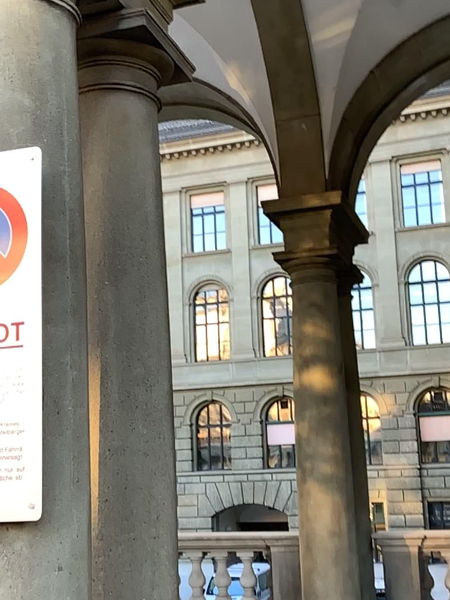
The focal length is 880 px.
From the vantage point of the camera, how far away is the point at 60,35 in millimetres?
2654

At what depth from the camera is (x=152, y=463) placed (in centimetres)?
302

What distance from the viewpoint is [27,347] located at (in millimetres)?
2387

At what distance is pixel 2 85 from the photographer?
2.60 m

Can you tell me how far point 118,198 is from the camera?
3.16 m

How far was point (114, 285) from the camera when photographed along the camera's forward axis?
122 inches

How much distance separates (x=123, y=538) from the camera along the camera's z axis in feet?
9.65

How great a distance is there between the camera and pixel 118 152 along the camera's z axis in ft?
10.5

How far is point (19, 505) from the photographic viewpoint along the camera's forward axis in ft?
7.51
